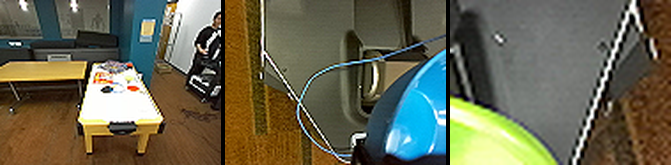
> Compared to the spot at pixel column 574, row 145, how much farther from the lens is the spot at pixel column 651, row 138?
300 millimetres.
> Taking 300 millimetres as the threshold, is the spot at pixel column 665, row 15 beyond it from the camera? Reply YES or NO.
YES.
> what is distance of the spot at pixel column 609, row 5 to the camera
411 millimetres.
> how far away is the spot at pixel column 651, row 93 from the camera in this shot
698 millimetres.
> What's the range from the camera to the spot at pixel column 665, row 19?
689 millimetres.
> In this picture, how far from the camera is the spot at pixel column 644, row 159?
706 millimetres.
